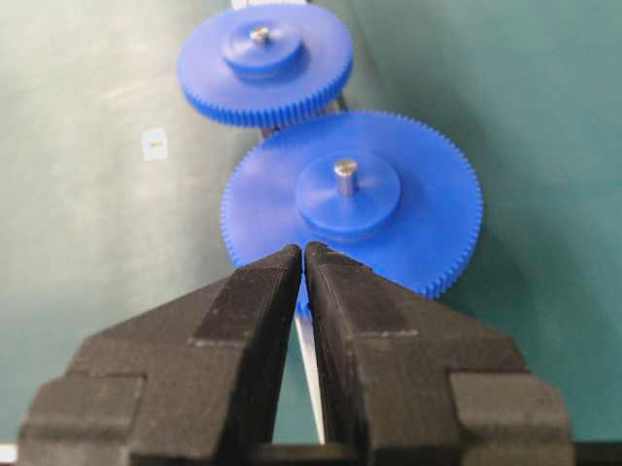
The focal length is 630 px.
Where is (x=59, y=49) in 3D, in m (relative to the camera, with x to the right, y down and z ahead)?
(-0.222, -0.173, 0.567)

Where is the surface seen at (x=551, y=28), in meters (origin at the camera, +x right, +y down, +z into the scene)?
(0.199, -0.175, 0.514)

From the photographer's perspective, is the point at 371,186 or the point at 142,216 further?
the point at 142,216

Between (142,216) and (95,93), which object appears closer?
(142,216)

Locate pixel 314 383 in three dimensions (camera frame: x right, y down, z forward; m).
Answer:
(0.004, 0.078, 0.348)

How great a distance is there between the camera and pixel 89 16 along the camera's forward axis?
593 millimetres

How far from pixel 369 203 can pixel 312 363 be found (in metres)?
0.095

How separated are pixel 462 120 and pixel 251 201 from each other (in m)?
0.185

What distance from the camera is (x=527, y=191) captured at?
16.63 inches

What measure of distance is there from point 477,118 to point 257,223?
201mm

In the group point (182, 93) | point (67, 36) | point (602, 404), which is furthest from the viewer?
point (67, 36)

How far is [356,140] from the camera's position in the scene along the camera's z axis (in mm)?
393

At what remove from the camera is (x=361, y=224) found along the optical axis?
34.4cm

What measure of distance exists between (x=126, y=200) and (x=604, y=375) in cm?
32.9

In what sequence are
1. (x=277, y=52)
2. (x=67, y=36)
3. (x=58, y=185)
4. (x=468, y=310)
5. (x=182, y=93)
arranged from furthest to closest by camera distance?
(x=67, y=36), (x=182, y=93), (x=58, y=185), (x=277, y=52), (x=468, y=310)

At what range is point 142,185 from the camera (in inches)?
18.19

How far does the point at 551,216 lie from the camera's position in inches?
16.10

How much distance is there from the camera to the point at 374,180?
0.360 metres

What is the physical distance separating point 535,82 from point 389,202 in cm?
20.9

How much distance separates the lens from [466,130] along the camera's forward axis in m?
0.459

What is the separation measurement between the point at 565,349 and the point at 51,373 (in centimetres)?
30.2

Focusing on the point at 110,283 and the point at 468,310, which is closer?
the point at 468,310

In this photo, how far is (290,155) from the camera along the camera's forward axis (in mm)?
392
